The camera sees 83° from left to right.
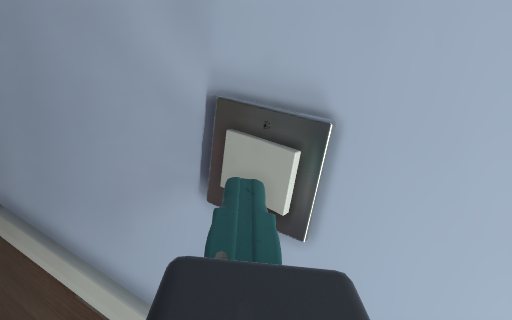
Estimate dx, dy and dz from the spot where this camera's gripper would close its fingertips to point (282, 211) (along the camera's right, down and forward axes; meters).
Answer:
(0.024, 0.015, 0.020)

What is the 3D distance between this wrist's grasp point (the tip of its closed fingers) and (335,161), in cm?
6.2

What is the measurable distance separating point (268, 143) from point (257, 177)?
0.03 m

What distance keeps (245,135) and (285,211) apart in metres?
0.06

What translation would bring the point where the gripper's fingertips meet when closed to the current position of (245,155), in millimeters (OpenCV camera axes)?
(0, -21, 31)

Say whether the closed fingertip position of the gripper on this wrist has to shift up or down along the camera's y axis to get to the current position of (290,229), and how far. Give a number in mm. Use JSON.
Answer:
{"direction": "down", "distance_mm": 30}

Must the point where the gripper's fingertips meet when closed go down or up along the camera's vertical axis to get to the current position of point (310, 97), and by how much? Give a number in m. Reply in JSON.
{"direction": "up", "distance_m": 0.057}

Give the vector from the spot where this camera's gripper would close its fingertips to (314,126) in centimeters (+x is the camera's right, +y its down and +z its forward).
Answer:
(4.2, -3.8, 0.8)

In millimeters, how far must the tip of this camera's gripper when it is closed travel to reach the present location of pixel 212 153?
61

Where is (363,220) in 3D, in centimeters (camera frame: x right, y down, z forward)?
(6.8, 3.8, 18.5)

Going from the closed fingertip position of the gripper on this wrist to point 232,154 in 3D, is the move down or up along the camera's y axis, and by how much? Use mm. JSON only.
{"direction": "up", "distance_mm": 22}

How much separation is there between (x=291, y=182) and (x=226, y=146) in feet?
0.18

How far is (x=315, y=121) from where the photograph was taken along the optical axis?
17.5 cm

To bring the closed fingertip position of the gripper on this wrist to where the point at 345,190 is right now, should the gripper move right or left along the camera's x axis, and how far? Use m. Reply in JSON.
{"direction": "right", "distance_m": 0.064}

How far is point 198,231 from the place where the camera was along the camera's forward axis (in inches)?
10.16

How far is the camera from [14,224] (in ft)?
1.36

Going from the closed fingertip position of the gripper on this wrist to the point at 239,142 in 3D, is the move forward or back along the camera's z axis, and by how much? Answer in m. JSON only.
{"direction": "forward", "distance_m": 0.031}

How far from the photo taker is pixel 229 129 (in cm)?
20.3

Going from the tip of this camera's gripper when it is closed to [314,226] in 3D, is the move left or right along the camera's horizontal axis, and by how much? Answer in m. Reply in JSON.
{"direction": "right", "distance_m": 0.048}

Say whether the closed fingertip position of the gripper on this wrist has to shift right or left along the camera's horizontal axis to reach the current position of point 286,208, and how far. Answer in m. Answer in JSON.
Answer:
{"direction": "right", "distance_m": 0.027}
